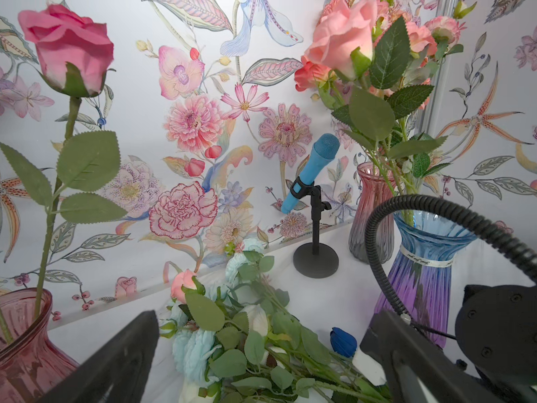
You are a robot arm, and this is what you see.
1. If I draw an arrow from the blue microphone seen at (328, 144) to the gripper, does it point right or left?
left
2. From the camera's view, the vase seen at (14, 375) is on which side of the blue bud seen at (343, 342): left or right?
left
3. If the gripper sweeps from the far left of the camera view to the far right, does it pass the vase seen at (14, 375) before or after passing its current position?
before
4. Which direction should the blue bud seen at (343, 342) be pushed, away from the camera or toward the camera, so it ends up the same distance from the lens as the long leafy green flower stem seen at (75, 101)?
toward the camera
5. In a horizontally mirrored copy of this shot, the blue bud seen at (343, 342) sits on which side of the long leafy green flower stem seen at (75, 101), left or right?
left
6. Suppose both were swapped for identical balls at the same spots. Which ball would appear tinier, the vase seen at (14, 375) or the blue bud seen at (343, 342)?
the blue bud
